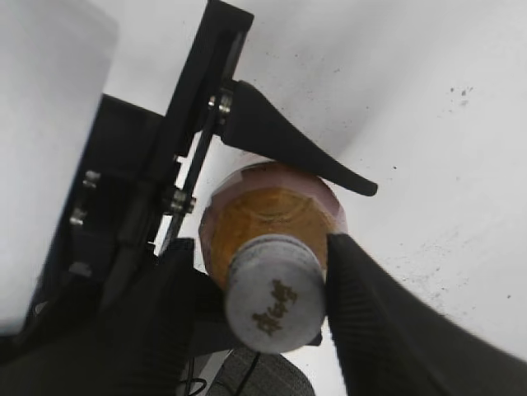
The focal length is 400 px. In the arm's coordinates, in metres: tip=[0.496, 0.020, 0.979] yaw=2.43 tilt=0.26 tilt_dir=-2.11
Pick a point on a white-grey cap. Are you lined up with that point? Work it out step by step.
White-grey cap: pixel (273, 301)
Going straight down, the gripper lands at: (261, 267)
Error right in the image: about 0.003 m
Error up in the image: about -0.005 m
Image right, in the arm's axes = (cos(yaw), sin(yaw)) = (cos(2.43), sin(2.43)) = (-0.757, 0.653)
Image up, in the arm's axes = (-sin(yaw), cos(yaw)) = (-0.653, -0.757)
Move = error right * image right + error up * image up = 0.003 * (-0.757, 0.653) + (-0.005) * (-0.653, -0.757) = (0.001, 0.006) m
Goal = tip + move = (0.496, 0.020) + (0.001, 0.006) = (0.497, 0.026) m
Distance to move = sqrt(0.001^2 + 0.006^2) = 0.006 m
Lined up (within 0.02 m)? 0.006 < 0.02, so yes
